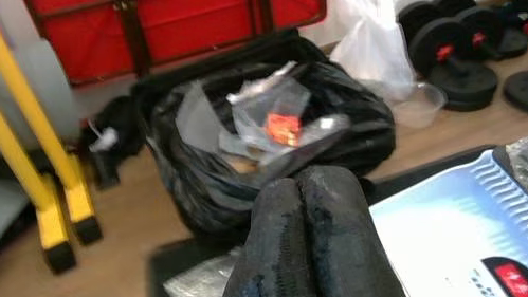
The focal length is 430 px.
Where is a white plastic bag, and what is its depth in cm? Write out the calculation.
Position in the image: (372, 52)
Opposite edges: (332, 52), (403, 37)
Size in the image = √((403 - 332)² + (52 - 37)²) = 73 px
True size ≈ 21.6 cm
Depth = focal length · true size / size in the image = 430 · 21.6 / 73 = 127.2 cm
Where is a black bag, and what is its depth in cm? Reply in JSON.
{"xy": [213, 195], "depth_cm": 75.3}
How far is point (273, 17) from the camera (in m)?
1.34
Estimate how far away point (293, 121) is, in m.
0.98
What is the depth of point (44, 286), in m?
0.94
